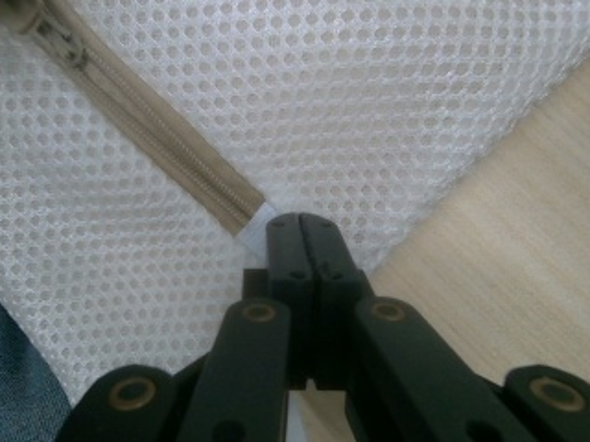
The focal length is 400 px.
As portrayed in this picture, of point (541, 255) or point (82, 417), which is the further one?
point (541, 255)

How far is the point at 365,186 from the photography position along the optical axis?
0.111m

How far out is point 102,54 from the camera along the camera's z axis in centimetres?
11.0

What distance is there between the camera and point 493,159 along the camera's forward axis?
0.113 metres

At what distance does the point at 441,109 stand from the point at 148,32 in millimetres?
84

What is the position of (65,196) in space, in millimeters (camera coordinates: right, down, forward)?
(-67, -7, 112)

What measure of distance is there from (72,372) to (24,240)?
4.4 cm

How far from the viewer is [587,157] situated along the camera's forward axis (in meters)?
0.112

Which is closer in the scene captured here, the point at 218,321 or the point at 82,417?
the point at 82,417

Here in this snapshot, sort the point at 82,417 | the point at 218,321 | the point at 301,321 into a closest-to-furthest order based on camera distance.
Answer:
the point at 82,417, the point at 301,321, the point at 218,321

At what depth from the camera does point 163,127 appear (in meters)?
0.110

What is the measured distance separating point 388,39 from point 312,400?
0.311 ft

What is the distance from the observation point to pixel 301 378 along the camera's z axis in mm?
75

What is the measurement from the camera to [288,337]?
0.063m

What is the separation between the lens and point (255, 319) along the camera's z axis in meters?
0.067

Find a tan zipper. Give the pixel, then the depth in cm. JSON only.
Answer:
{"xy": [148, 129], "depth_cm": 11.0}

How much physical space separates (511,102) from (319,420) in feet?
0.313

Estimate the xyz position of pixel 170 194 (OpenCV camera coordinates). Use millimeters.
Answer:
(-36, -8, 112)
